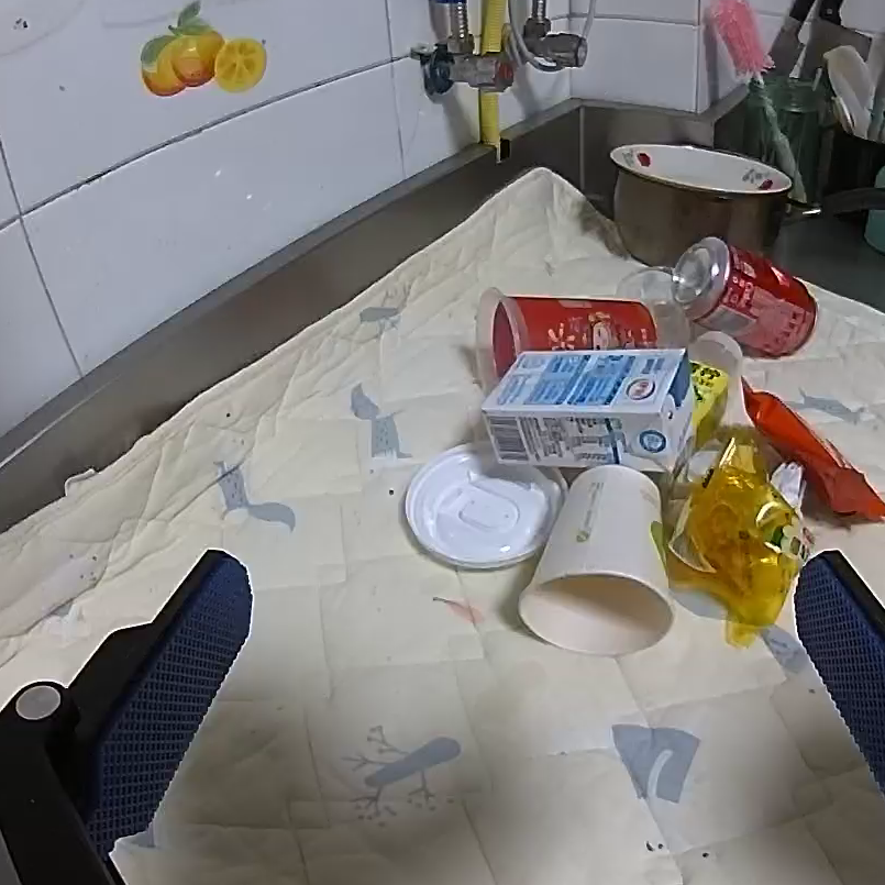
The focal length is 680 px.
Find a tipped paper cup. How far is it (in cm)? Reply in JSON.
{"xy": [600, 564], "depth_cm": 29.8}
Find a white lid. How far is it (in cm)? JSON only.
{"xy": [479, 506], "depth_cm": 41.1}
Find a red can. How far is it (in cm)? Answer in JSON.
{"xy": [749, 300], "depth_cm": 47.2}
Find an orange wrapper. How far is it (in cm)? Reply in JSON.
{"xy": [815, 454], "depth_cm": 35.7}
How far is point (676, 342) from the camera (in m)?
0.496
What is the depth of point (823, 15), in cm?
76.7
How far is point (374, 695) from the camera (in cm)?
30.7
